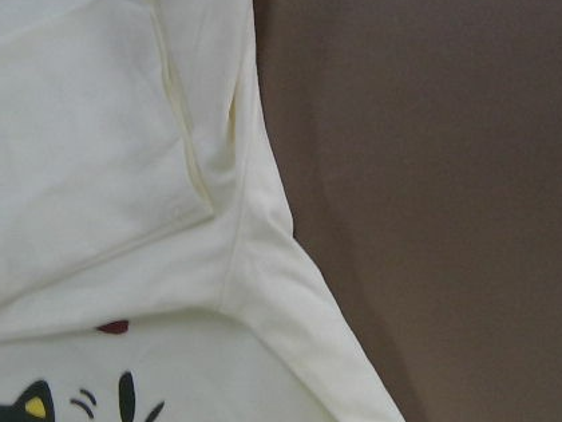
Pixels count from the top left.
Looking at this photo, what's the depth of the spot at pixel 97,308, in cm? It's about 32.0 centimetres away.
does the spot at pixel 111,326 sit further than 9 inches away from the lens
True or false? true
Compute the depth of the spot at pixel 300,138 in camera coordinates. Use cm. 28.7 centimetres, roughly.
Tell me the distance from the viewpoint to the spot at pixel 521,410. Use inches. That's 10.5 inches.
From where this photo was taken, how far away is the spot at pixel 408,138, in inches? Its depth is about 10.7 inches.
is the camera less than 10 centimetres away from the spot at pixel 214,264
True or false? false
